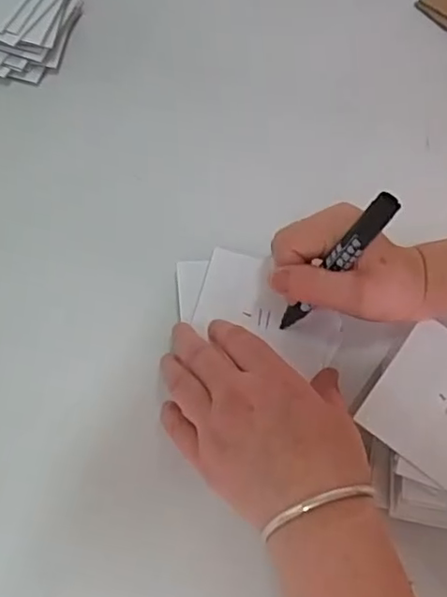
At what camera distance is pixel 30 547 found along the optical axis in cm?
36.2

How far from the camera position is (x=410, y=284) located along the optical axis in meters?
0.36

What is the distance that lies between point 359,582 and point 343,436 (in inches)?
2.97

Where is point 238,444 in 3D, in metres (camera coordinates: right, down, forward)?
(0.008, 0.075, 0.317)

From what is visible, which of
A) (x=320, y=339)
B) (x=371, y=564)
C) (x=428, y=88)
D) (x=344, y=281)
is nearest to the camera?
(x=371, y=564)

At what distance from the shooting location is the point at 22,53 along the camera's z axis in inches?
18.79

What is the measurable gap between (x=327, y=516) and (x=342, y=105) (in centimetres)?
39.7

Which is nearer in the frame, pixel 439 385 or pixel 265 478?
pixel 265 478

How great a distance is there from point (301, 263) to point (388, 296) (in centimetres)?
5.5

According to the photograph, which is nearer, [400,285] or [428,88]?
[400,285]

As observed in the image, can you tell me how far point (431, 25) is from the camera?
1.879 feet

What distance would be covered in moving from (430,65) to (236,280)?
12.53 inches

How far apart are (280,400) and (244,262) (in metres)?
0.13

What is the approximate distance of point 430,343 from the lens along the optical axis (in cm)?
38.4

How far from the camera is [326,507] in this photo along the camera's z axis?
283 millimetres

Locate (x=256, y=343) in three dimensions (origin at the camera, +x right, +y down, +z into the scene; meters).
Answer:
(0.019, 0.025, 0.347)

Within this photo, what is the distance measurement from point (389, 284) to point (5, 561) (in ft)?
0.89

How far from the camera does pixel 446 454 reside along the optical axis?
1.161 ft

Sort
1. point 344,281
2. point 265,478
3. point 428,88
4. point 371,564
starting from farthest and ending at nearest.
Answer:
1. point 428,88
2. point 344,281
3. point 265,478
4. point 371,564

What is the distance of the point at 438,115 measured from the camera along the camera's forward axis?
546 millimetres

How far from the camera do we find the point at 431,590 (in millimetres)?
367

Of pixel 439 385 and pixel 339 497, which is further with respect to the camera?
pixel 439 385

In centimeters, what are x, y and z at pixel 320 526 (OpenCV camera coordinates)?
(4.4, 10.2, 27.8)
